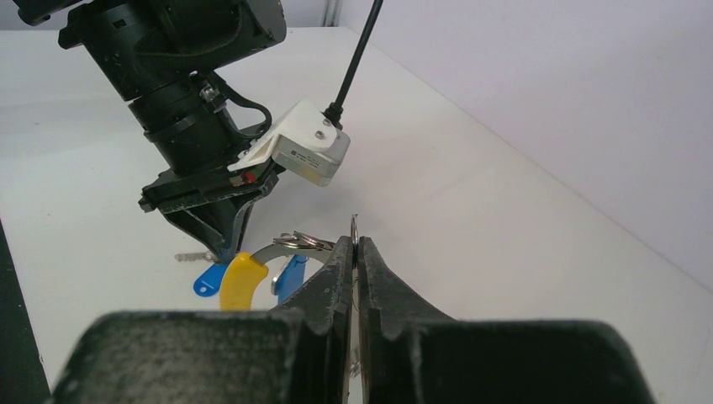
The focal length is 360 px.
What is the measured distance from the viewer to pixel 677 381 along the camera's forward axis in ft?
1.28

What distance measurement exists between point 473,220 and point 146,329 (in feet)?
1.61

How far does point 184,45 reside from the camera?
213mm

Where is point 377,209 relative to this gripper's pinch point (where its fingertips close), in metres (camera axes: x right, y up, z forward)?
(0.024, 0.008, 0.305)

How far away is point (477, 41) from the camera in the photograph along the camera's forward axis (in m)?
0.66

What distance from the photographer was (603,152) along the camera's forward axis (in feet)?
1.87

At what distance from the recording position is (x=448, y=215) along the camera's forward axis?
0.48 metres

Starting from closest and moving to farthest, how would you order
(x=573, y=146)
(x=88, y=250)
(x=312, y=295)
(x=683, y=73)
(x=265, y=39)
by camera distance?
(x=312, y=295)
(x=265, y=39)
(x=88, y=250)
(x=683, y=73)
(x=573, y=146)

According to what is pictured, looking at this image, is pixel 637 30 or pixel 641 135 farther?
pixel 641 135

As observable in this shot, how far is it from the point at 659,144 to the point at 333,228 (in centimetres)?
48.5

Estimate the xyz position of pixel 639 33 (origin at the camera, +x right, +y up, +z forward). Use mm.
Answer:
(385, 232, 492)

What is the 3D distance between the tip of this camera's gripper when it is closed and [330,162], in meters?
0.09

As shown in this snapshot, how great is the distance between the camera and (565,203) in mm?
586

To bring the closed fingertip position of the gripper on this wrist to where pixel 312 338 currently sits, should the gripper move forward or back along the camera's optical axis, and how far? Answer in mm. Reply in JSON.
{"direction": "back", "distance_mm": 111}

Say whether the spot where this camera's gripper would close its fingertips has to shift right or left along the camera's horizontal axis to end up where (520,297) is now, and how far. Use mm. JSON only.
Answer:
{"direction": "right", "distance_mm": 188}

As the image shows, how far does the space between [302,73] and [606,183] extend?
1.798 feet

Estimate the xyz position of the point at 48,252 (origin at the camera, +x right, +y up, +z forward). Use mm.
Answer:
(-266, -43, 306)

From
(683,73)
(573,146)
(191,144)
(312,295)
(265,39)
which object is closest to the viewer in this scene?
(312,295)

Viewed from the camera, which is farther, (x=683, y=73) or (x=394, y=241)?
(x=683, y=73)

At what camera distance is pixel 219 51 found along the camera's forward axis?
212 mm

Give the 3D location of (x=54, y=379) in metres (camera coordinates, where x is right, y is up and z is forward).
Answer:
(-0.209, -0.121, 0.246)

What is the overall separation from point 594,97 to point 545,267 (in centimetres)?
29.1

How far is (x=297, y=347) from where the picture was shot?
1.26 inches

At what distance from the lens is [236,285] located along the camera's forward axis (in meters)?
0.18

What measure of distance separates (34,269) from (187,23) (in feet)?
0.81

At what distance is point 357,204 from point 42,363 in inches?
12.43

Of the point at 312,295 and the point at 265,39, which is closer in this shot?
the point at 312,295
